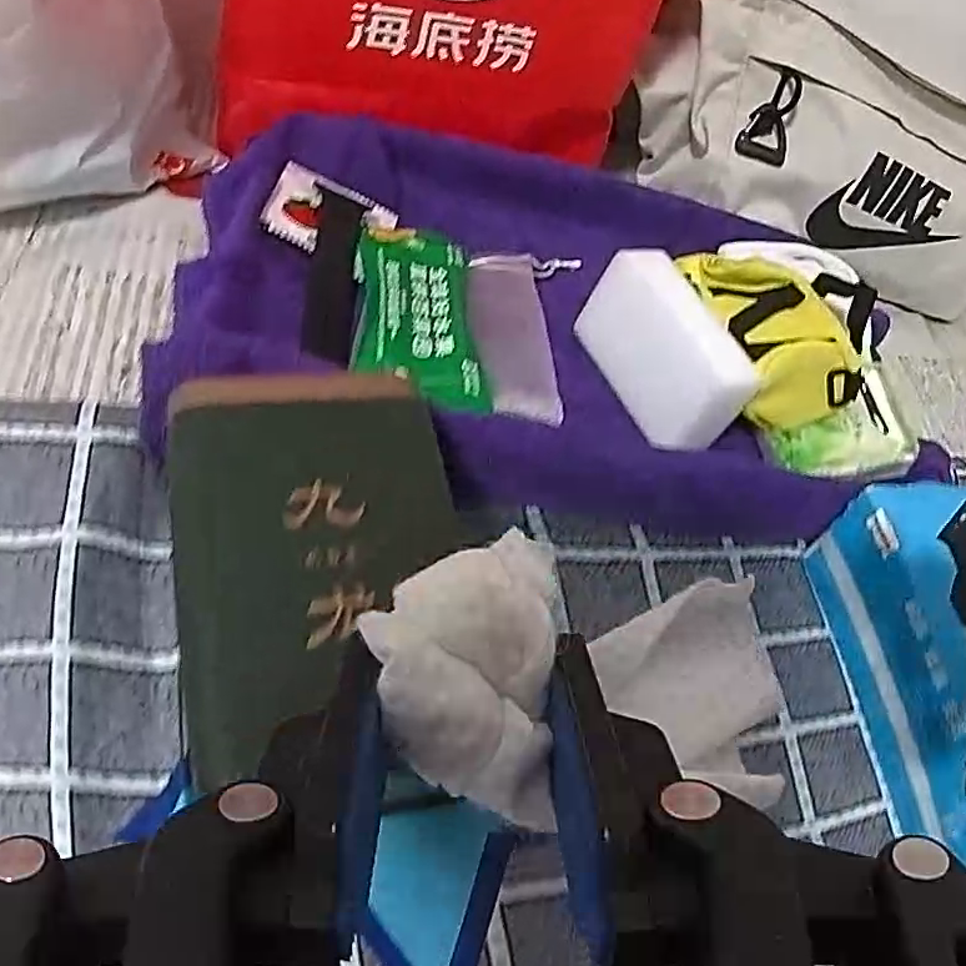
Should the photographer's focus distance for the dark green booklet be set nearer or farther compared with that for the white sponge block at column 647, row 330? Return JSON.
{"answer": "nearer"}
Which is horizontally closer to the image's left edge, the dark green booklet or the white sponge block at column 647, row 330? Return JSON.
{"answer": "the dark green booklet"}
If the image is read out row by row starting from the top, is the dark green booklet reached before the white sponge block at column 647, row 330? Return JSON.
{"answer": "no"}
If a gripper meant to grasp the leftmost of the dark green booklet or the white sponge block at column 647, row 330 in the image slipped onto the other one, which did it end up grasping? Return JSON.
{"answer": "the white sponge block"}
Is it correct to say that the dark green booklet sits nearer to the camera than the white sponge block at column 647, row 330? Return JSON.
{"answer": "yes"}
